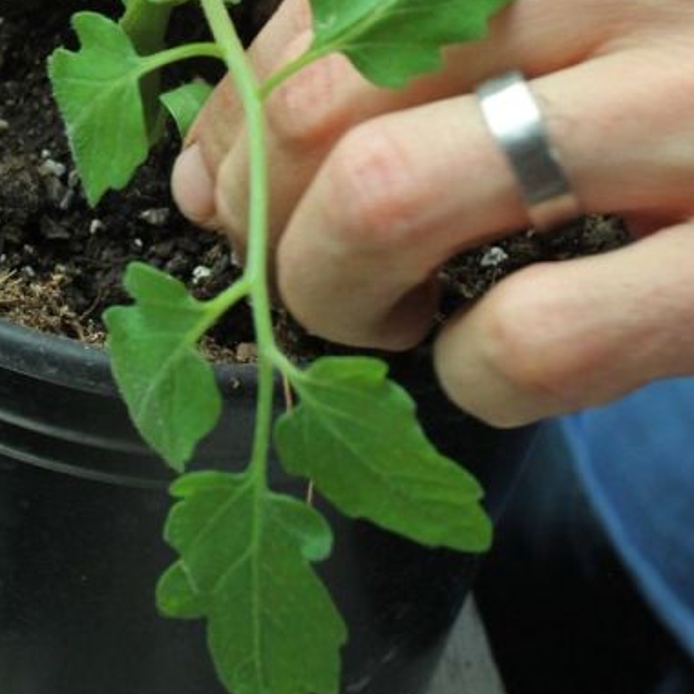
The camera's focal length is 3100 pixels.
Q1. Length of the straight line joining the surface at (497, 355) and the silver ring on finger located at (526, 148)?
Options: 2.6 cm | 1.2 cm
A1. 2.6 cm

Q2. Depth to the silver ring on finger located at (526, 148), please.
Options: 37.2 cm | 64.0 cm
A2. 37.2 cm

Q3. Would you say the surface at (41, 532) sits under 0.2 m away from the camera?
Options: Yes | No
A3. No

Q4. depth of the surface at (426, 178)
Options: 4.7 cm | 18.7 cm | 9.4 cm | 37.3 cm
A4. 37.3 cm

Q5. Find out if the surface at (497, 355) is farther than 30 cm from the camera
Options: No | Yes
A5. Yes

